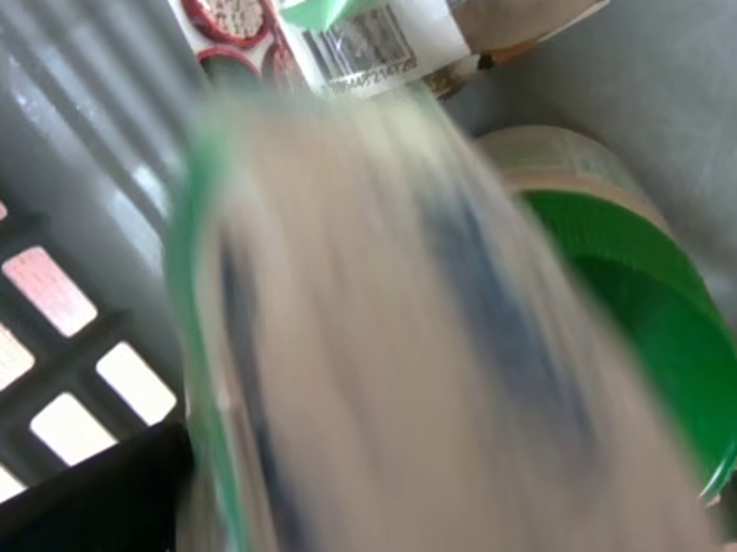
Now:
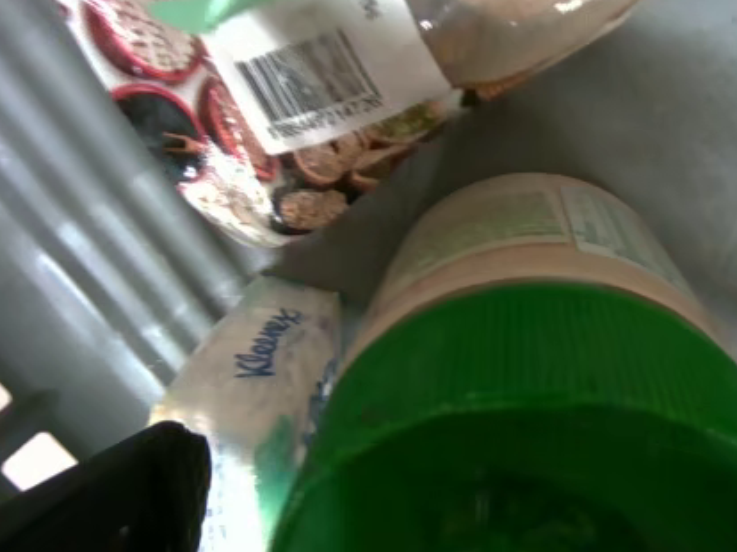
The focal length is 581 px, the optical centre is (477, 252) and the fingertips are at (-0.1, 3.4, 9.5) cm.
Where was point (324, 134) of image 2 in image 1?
[369, 90]
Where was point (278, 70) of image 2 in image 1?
[336, 38]
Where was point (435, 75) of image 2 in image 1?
[459, 43]
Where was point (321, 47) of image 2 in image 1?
[372, 19]
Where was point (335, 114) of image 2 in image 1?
[379, 74]
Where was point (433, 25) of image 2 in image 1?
[459, 4]
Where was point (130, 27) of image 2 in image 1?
[214, 2]
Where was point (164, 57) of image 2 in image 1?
[239, 27]
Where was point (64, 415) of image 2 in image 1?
[139, 330]
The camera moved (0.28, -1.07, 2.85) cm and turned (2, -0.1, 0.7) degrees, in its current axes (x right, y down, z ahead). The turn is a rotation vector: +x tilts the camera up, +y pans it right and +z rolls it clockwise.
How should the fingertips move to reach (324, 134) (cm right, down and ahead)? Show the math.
Match in image 1: (369, 90)
Lens distortion: small
Corrected for the turn = (369, 90) rotated by (-2, 0.1, -0.7) degrees = (369, 113)
Shift in x = 369 − 324 = 45 px
Pixels from centre = 369 − 477 = -108 px
Depth = (focal length × move right − pixels from centre × move ahead) / shift = (581 × 0.28 − (-108) × 2.85) / 45 = (162.68 − (-307.8)) / 45 = 470.48 / 45 = 10.5 cm
Right of the camera = (x − centre x) × depth / focal length = (324 − 477) × 10.5 / 581 = -2.8 cm
Down from the camera = (y − centre y) × depth / focal length = (134 − 252) × 10.5 / 581 = -2.1 cm
Offset = (right, down, depth) − fingertips = (-2.8, -2.1, 10.5) − (-0.1, 3.4, 9.5) = (-2.7, -5.5, 1.0) cm
Between the fingers? no
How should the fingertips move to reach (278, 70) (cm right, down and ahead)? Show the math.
Match in image 1: (336, 38)
Lens distortion: small
Corrected for the turn = (336, 38) rotated by (-2, 0.1, -0.7) degrees = (336, 63)
Shift in x = 336 − 278 = 58 px
Pixels from centre = 336 − 477 = -141 px
Depth = (focal length × move right − pixels from centre × move ahead) / shift = (581 × 0.28 − (-141) × 2.85) / 58 = (162.68 − (-401.85)) / 58 = 564.53 / 58 = 9.7 cm
Right of the camera = (x − centre x) × depth / focal length = (278 − 477) × 9.7 / 581 = -3.3 cm
Down from the camera = (y − centre y) × depth / focal length = (70 − 252) × 9.7 / 581 = -3.0 cm
Offset = (right, down, depth) − fingertips = (-3.3, -3.0, 9.7) − (-0.1, 3.4, 9.5) = (-3.2, -6.4, 0.2) cm
Between the fingers? no
